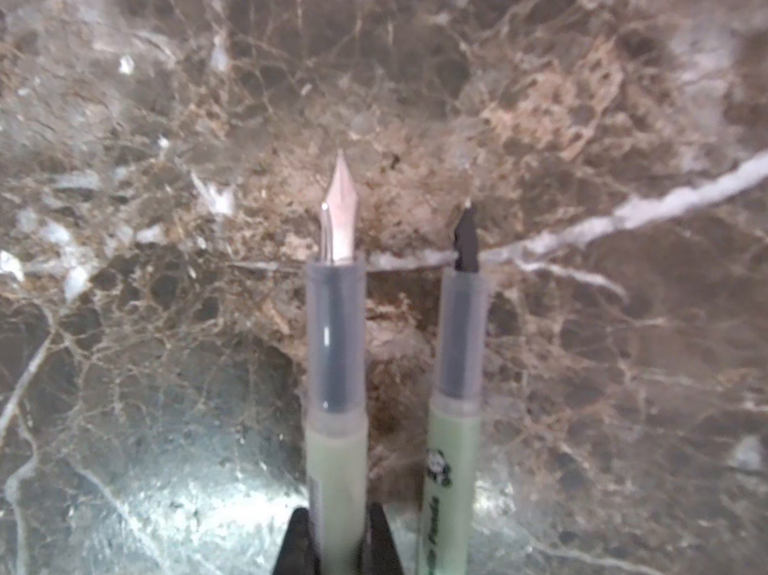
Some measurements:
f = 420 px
**Along the approach axis only, how far from the fingertips to the pen at [452, 434]? Measure in centimetres. Reply in plain English.**
For the fingertips to be even with the pen at [452, 434], the arm must advance 0.6 centimetres.

**To line the hand up with the pen at [452, 434], how far left or right, and how far up or down? Measure in centimetres. Reply in plain English.**
The in-plane displacement between the gripper axis and the pen at [452, 434] amounts to 2.3 centimetres right and 1.3 centimetres up.

**Forward distance along the gripper's axis, fingertips to the bare metal nib at [341, 185]? Measure in centimetres. Reply in plain English.**
The forward offset of the bare metal nib at [341, 185] from the gripper's fingertips along the tool axis is 3.3 centimetres.

**In the hand cam, gripper up or down to aim squarely at the bare metal nib at [341, 185]? Reply in plain English.**
In my own camera frame, to point at the bare metal nib at [341, 185] I have to go up.

